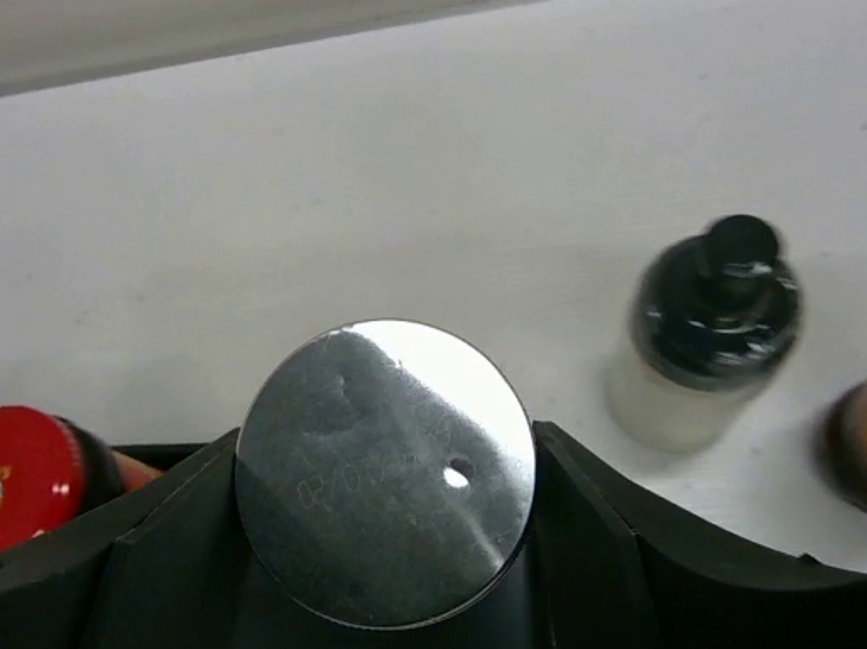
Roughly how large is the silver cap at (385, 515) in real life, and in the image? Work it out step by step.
Real span ≈ 5.6 cm
Edges: (385, 321), (385, 627)
Span in pixels = 627 − 321 = 306 px
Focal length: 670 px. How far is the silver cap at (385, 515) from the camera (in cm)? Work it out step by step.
Depth = focal length × real span / span in pixels = 670 × 5.6 / 306 = 12.3 cm
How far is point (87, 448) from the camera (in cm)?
24.9
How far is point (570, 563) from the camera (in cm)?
11.1
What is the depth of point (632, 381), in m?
0.288
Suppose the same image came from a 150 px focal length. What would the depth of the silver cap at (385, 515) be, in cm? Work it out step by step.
Depth = focal length × real span / span in pixels = 150 × 5.6 / 306 = 2.7 cm
